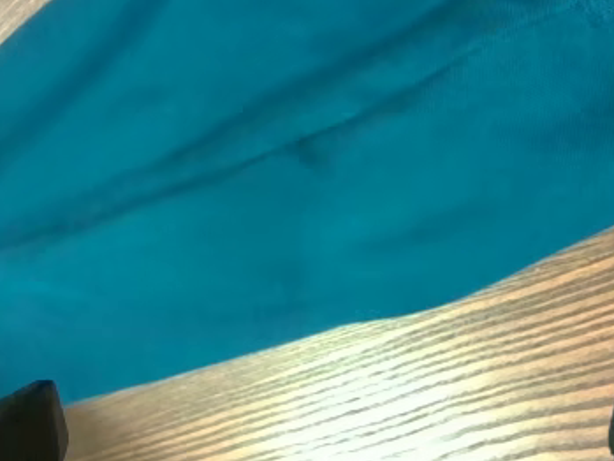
- Camera distance of point x=514, y=365? (Unit: millimetres)
- 233 millimeters, roughly.
- Camera distance of point x=458, y=196? (Unit: millimetres)
- 218 millimeters, roughly.
- Camera distance of point x=586, y=268? (Unit: millimetres)
- 210 millimeters, roughly.
- Camera distance of point x=581, y=182? (Unit: millimetres)
- 198 millimeters, roughly.
- Camera distance of point x=39, y=277? (Unit: millimetres)
- 329 millimeters, roughly.
- Camera distance of point x=273, y=41? (Unit: millimetres)
- 236 millimeters, roughly.
- Tell me if point x=324, y=439 is beyond 600 millimeters from the camera. Reply YES or NO.
- NO.
- Any idea how far point x=324, y=439 is from point x=458, y=196? (Unit: millimetres)
- Around 145 millimeters.
